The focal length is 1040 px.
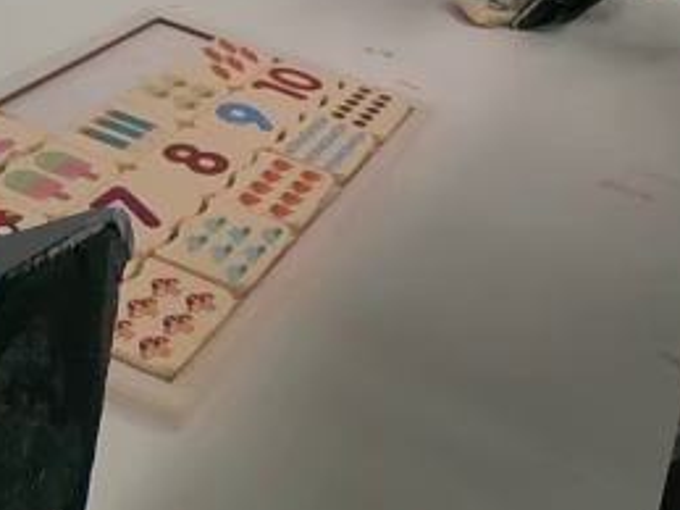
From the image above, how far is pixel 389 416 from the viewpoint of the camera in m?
0.25

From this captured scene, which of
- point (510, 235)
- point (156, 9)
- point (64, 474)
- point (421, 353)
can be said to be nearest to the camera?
point (64, 474)

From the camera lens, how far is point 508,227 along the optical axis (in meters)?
0.34

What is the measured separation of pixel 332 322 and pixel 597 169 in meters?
0.15

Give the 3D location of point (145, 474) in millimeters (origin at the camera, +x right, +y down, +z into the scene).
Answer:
(-40, 45, 224)

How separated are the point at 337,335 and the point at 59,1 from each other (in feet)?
0.69

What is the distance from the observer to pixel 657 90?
0.46 meters

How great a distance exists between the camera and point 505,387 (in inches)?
10.67

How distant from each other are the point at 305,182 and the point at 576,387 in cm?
10.5

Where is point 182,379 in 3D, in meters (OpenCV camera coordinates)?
(-0.037, 0.029, 0.249)

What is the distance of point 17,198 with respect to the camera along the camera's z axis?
0.29 metres

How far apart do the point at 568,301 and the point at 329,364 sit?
0.08m

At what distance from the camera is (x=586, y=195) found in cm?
36.6

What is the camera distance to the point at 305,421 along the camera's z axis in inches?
9.71

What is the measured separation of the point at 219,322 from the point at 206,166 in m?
0.07

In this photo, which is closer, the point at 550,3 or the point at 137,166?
the point at 137,166

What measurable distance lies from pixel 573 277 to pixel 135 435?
14.9 cm

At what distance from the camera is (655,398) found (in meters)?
0.28

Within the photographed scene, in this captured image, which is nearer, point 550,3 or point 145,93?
point 145,93

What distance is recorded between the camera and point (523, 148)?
0.39m

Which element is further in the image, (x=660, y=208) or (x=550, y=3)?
(x=550, y=3)

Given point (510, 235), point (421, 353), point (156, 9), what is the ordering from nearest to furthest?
point (421, 353)
point (510, 235)
point (156, 9)

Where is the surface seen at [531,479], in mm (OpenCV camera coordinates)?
(45, 52, 246)
